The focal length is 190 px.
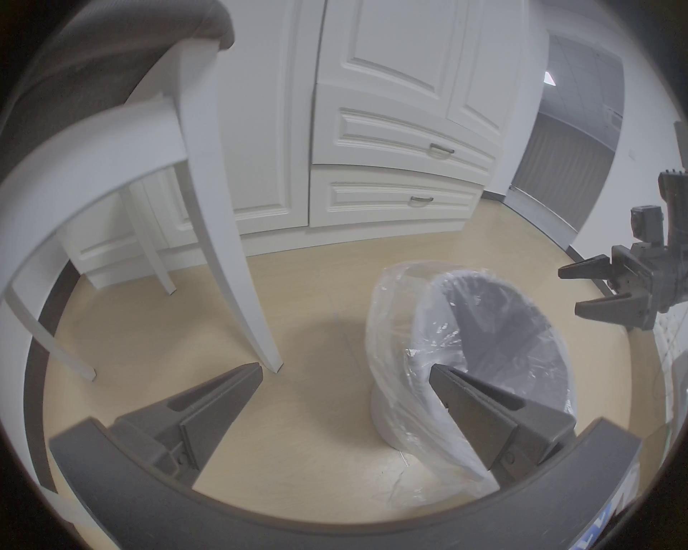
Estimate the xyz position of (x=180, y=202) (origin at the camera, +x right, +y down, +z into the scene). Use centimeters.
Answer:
(-38.6, -17.4, 33.2)

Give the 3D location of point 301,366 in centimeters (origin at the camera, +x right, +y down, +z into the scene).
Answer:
(-8.2, 17.5, 33.1)

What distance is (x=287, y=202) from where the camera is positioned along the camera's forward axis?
0.45 metres

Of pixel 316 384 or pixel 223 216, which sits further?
pixel 316 384

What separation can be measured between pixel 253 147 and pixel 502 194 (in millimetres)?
2558

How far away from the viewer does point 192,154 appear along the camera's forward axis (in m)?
0.08

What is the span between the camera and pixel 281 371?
0.32 metres

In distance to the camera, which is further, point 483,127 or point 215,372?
point 483,127

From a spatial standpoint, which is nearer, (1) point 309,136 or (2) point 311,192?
(1) point 309,136

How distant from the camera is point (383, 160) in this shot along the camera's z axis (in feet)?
1.46

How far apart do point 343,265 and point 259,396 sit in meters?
0.40

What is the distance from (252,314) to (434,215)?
2.438ft

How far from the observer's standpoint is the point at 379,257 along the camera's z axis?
0.60m

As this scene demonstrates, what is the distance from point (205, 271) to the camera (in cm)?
46.5

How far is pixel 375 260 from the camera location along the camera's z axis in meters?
0.59

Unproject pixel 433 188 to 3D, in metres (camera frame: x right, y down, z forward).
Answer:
(0.318, -0.312, 0.587)

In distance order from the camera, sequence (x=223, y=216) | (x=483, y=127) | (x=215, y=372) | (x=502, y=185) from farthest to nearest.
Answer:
(x=502, y=185) → (x=483, y=127) → (x=215, y=372) → (x=223, y=216)

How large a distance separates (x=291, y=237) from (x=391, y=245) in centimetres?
35.2

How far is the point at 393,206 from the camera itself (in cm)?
58.8

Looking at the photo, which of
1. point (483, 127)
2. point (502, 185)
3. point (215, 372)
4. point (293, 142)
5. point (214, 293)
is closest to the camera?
point (215, 372)

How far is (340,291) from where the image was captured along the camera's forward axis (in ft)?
1.57

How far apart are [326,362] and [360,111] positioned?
0.55m

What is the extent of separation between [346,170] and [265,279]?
1.172ft
